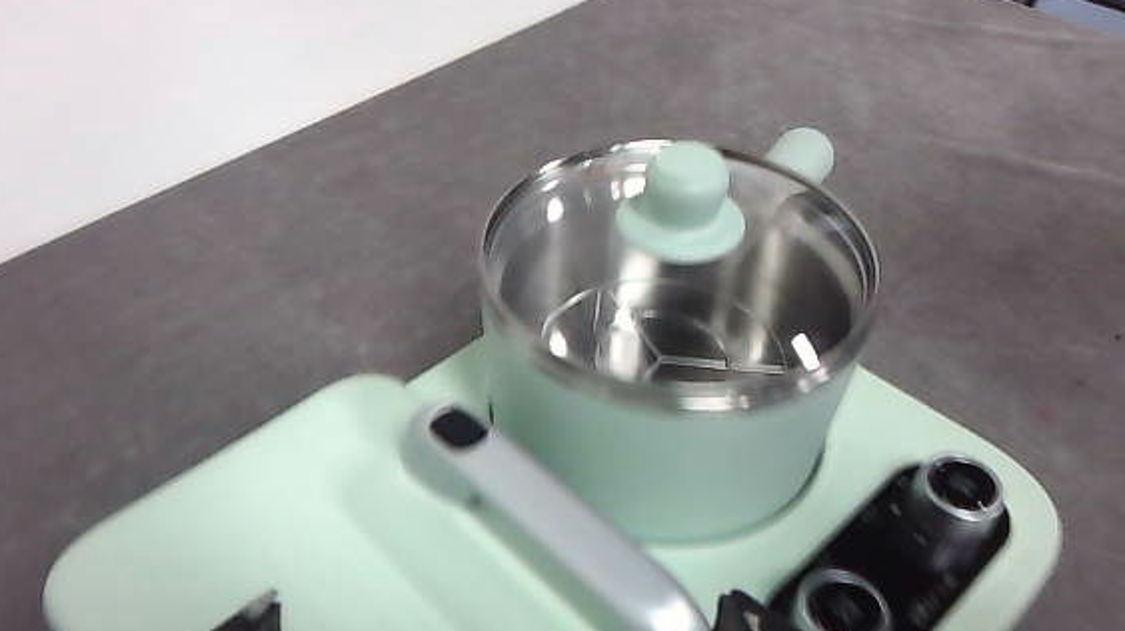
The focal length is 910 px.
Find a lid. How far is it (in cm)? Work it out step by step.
Position in the image: (670, 274)
Opposite edges: (483, 288), (876, 262)
Span in pixels = √((876 - 483)² + (288 - 262)²) = 394 px
Real span ≈ 15.4 cm
Distance from the camera = focal length × real span / span in pixels = 910 × 15.4 / 394 = 35.6 cm
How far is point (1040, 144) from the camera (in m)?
0.679
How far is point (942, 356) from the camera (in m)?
0.532
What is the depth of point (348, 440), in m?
0.383
